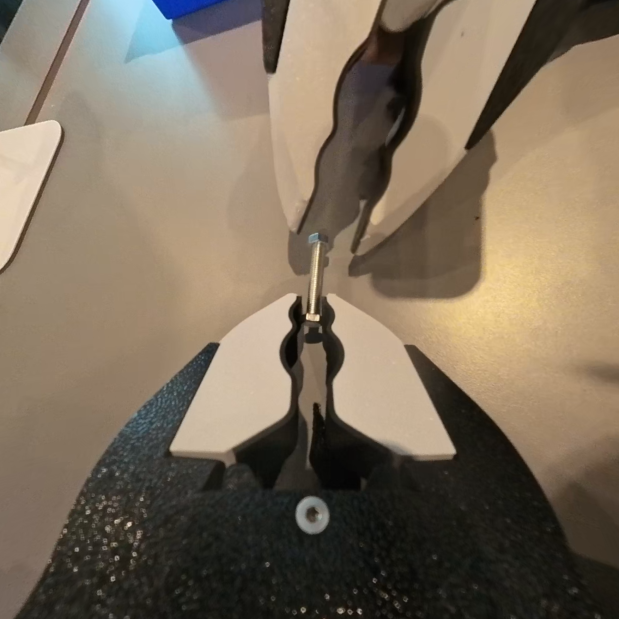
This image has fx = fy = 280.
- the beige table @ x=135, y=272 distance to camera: 19.9 centimeters.
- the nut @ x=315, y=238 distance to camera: 14.0 centimeters.
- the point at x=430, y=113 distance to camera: 10.0 centimeters.
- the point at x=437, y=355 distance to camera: 12.5 centimeters.
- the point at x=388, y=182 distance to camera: 11.2 centimeters.
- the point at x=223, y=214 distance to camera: 18.8 centimeters.
